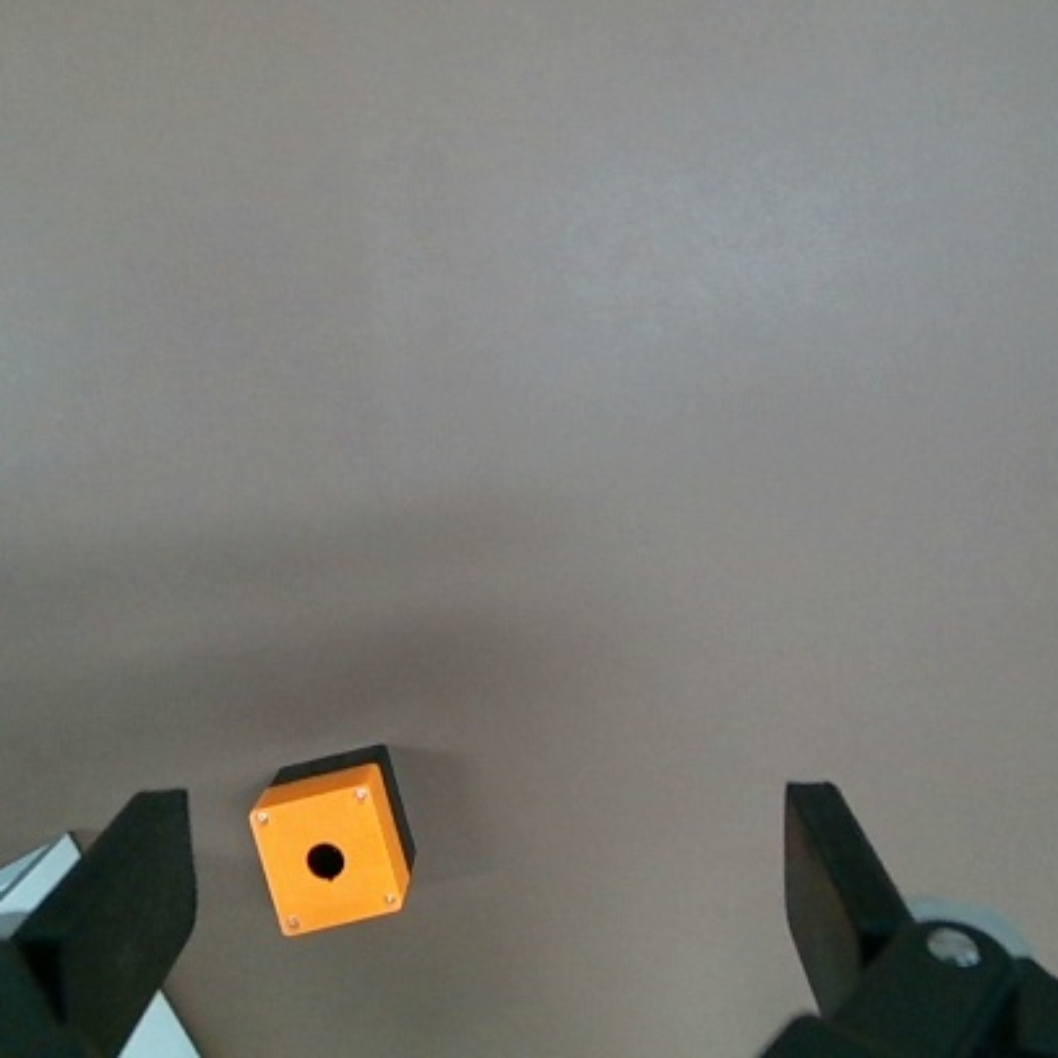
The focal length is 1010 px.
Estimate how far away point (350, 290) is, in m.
0.611
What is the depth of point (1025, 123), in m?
0.597
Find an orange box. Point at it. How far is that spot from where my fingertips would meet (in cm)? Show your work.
Where the fingertips would meet: at (490, 803), depth ≈ 16.4 cm
Orange box: at (332, 835), depth ≈ 57.4 cm
Ahead = object depth − fingertip depth = 57.4 − 16.4 = 41.0 cm
Right of the fingertips ≈ -11.7 cm
Down from the fingertips ≈ 16.8 cm
Distance = √(ahead² + right² + down²) = √(41.0² + (-11.7)² + 16.8²) = 45.8 cm
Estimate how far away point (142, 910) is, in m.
0.131
